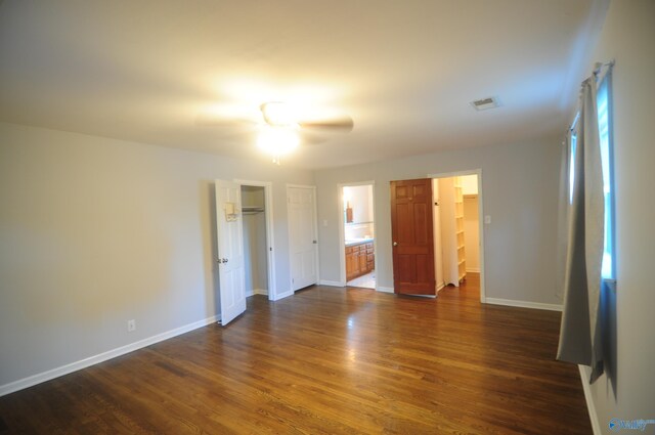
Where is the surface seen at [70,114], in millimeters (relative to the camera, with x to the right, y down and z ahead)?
(-2256, -906, 2664)

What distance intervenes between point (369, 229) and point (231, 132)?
6.11 meters

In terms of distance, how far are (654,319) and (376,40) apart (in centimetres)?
173

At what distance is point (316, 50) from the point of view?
71.4 inches

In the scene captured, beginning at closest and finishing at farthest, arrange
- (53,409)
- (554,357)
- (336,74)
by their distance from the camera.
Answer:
1. (336,74)
2. (53,409)
3. (554,357)

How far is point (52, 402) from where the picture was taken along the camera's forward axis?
2.62 metres

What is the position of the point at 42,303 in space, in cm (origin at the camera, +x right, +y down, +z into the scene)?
(-278, 84, 297)

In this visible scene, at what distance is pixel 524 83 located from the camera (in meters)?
2.38

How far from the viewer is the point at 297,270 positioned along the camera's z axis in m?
6.15

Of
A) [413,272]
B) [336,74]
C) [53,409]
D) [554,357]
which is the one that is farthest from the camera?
[413,272]

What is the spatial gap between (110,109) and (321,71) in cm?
188

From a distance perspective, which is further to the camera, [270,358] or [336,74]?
[270,358]

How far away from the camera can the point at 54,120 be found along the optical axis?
9.18 feet

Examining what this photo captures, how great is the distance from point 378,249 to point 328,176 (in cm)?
186

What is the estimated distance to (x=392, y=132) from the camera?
368cm

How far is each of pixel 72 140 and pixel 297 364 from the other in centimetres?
332

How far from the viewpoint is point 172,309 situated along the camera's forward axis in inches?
158

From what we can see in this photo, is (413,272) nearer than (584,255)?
No

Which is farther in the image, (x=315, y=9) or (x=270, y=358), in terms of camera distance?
(x=270, y=358)

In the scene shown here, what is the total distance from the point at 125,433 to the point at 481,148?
5.39 m

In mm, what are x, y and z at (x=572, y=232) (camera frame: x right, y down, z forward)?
(1457, 91, 1808)

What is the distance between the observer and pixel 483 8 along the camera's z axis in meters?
1.48

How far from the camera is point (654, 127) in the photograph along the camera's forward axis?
101 centimetres
